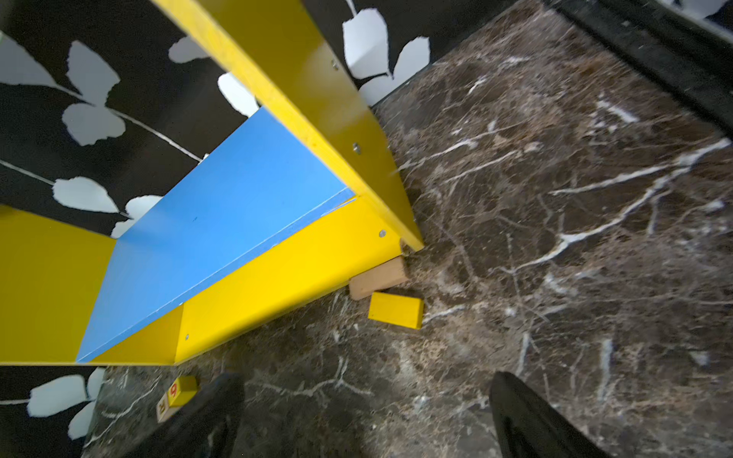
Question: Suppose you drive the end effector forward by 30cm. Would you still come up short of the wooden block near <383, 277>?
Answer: no

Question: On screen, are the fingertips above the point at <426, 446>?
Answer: yes

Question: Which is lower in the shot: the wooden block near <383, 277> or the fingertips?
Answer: the fingertips

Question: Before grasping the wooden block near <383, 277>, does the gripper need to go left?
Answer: no

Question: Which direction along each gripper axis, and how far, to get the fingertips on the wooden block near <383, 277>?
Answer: right: 2.2cm; down: 9.0cm; forward: 18.9cm

